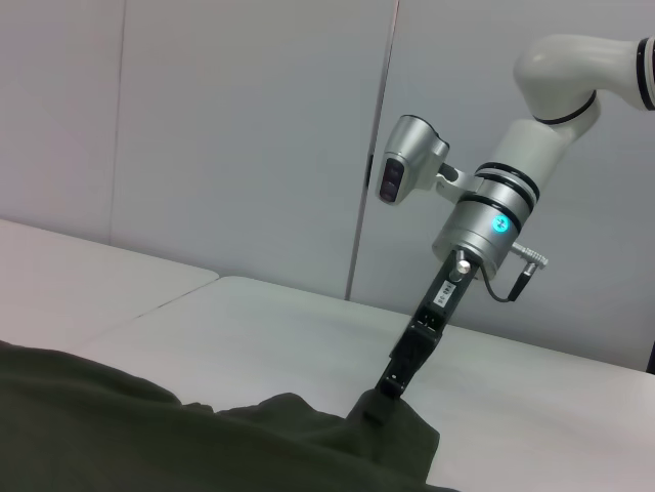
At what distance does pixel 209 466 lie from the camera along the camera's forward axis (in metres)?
0.414

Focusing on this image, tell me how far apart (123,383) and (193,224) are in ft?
1.328

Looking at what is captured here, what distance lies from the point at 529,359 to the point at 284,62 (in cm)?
46.9

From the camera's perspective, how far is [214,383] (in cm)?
53.8

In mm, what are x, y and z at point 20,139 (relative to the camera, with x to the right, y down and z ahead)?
(-436, -160, 917)

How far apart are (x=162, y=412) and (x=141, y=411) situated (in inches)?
0.59

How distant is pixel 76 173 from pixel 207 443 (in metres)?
0.596

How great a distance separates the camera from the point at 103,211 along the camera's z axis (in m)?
0.906

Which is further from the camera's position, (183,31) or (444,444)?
(183,31)

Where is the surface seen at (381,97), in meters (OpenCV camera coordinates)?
(0.075, -0.188, 0.774)

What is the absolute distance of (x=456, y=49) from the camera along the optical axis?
29.22 inches

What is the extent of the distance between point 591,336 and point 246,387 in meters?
0.452

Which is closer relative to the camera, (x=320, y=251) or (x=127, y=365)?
(x=127, y=365)

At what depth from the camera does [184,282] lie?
0.797 metres

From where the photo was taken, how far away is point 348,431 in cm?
46.1

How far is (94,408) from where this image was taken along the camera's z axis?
46.0 cm

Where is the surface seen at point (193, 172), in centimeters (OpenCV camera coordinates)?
(-17.4, -10.6, 85.9)

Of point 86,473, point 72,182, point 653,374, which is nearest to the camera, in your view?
point 86,473

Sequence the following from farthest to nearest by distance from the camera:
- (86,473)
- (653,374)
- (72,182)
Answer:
1. (72,182)
2. (653,374)
3. (86,473)

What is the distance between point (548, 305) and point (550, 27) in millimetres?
326

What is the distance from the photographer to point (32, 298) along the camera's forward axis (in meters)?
0.664

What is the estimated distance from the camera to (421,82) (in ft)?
2.489

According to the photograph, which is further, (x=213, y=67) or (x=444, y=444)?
(x=213, y=67)
